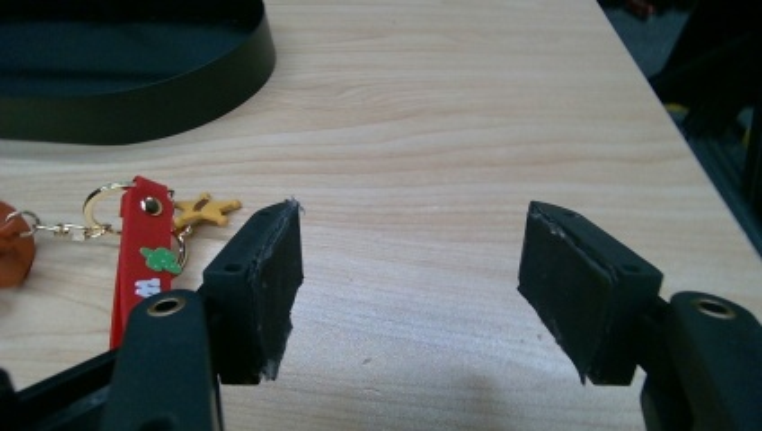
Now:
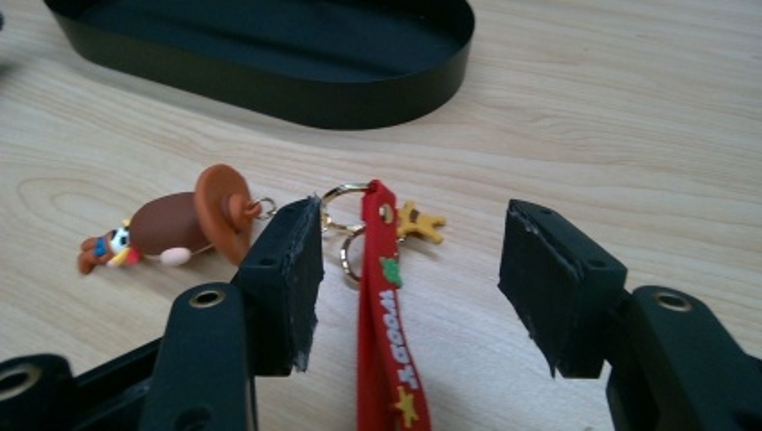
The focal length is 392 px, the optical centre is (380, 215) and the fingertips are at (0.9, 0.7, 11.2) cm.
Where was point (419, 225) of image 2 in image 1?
[203, 212]
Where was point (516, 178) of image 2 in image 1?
[317, 149]
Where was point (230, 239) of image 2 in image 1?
out of view
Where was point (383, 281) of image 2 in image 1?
[146, 270]
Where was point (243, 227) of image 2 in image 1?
[6, 248]
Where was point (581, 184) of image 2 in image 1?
[378, 140]
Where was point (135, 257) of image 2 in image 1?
out of view
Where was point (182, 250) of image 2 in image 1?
out of view
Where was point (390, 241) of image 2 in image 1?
[159, 231]
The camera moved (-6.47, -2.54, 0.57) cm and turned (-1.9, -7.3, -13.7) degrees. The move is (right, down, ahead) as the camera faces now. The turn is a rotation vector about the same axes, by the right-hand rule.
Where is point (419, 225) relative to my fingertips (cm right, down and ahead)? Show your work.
Same point in image 1: (203, 212)
Lens distortion: small
Corrected for the turn = (203, 212) rotated by (1.9, 7.3, 13.7) degrees = (266, 165)
Parallax in x = 266 − 419 = -153 px
Pixels from centre = 266 − 380 = -114 px
Depth = (focal length × move right − pixels from centre × move ahead) / parallax = (392 × (-6.47) − (-114) × 0.57) / (-153) = (-2536.24 − (-64.98)) / (-153) = -2471.26 / (-153) = 16.2 cm
Right of the camera = (x − centre x) × depth / focal length = (419 − 380) × 16.2 / 392 = 1.6 cm
Down from the camera = (y − centre y) × depth / focal length = (225 − 215) × 16.2 / 392 = 0.4 cm
Offset = (right, down, depth) − fingertips = (1.6, 0.4, 16.2) − (0.9, 0.7, 11.2) = (0.7, -0.3, 5.0) cm
Between the fingers? no
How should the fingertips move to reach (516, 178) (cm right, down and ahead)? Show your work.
Same point in image 1: (317, 149)
Lens distortion: small
Corrected for the turn = (317, 149) rotated by (1.9, 7.3, 13.7) degrees = (386, 129)
Parallax in x = 386 − 516 = -130 px
Pixels from centre = 386 − 380 = 6 px
Depth = (focal length × move right − pixels from centre × move ahead) / parallax = (392 × (-6.47) − 6 × 0.57) / (-130) = (-2536.24 − 3.42) / (-130) = -2539.66 / (-130) = 19.5 cm
Right of the camera = (x − centre x) × depth / focal length = (516 − 380) × 19.5 / 392 = 6.8 cm
Down from the camera = (y − centre y) × depth / focal length = (178 − 215) × 19.5 / 392 = -1.8 cm
Offset = (right, down, depth) − fingertips = (6.8, -1.8, 19.5) − (0.9, 0.7, 11.2) = (5.9, -2.5, 8.3) cm
Between the fingers? no
